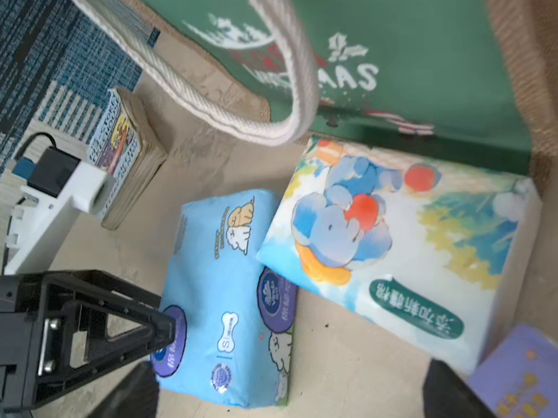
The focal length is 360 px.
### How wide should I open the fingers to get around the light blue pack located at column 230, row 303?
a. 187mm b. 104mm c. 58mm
b

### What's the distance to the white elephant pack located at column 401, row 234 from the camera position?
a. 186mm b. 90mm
a

